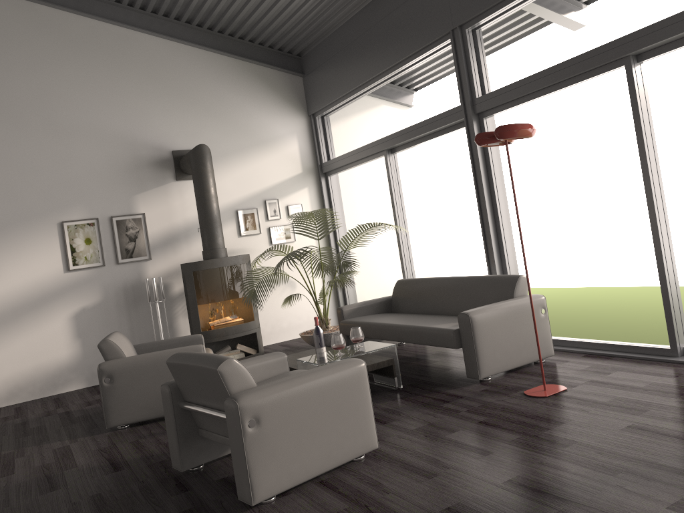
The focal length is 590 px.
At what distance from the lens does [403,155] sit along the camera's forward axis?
925 centimetres

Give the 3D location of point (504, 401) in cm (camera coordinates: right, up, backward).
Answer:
(107, -110, -389)

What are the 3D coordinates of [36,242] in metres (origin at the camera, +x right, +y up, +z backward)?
(-3.44, -0.10, -6.67)

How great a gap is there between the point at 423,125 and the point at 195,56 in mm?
3355

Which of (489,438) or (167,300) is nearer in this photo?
(489,438)

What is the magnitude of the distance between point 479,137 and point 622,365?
2.00 m

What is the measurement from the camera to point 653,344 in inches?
189

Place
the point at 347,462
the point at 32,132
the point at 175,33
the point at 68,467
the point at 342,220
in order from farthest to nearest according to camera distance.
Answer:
the point at 342,220 > the point at 175,33 > the point at 32,132 > the point at 68,467 > the point at 347,462

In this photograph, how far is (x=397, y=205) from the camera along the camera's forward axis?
709 cm

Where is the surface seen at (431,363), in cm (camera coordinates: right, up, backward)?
(81, -117, -534)

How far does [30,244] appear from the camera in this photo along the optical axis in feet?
21.8

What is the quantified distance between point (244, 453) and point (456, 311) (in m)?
3.05

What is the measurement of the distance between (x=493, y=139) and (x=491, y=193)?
5.67 feet

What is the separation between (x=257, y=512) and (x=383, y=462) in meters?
0.73

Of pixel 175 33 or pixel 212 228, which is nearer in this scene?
pixel 212 228

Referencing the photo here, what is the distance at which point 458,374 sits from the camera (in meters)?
4.79

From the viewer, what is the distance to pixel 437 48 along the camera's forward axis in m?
6.06

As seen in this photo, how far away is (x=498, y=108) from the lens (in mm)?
5435

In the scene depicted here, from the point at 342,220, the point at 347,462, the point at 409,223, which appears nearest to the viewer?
the point at 347,462

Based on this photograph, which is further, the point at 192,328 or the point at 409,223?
the point at 409,223

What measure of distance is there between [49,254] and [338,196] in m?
3.80

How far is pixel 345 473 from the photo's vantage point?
3080 millimetres

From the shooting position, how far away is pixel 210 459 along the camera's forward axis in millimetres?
3496
